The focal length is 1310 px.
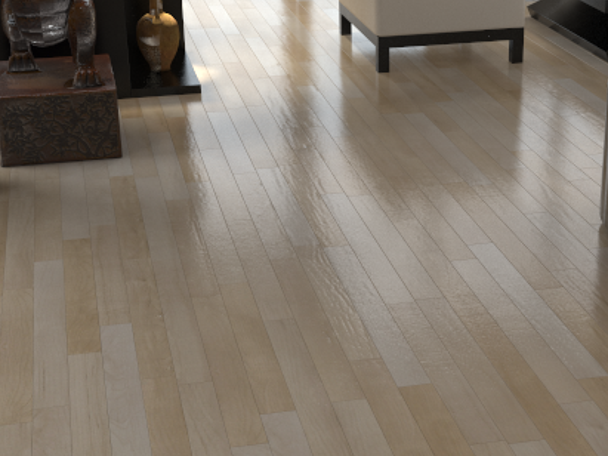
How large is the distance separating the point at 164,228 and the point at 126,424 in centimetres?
147

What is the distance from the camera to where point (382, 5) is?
6831mm

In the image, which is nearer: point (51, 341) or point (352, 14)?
point (51, 341)

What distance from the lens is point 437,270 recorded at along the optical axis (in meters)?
4.44

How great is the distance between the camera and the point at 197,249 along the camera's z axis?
15.4 ft

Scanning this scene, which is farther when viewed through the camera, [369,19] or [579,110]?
[369,19]

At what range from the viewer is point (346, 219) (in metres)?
4.92

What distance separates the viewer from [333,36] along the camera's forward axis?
7.80 metres

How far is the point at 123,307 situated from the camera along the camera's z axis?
13.9 feet

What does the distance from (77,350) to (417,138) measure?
2.38 meters

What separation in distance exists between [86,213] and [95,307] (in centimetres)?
89

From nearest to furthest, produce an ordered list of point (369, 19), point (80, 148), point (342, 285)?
point (342, 285), point (80, 148), point (369, 19)

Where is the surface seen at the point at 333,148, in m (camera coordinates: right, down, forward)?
(0.13, -0.35, 5.74)

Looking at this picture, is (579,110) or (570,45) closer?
(579,110)

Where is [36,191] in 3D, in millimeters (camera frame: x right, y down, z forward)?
(-1077, -144, 5316)

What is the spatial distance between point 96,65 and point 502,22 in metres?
2.26

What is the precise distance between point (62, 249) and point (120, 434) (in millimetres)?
1406

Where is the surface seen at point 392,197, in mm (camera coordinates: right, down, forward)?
(350, -118, 5132)

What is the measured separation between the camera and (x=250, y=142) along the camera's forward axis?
5858mm

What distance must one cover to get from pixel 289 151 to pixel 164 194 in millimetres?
715

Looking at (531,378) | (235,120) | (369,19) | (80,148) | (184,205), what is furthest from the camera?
(369,19)

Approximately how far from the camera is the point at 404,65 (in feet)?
23.3

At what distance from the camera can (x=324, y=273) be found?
444cm
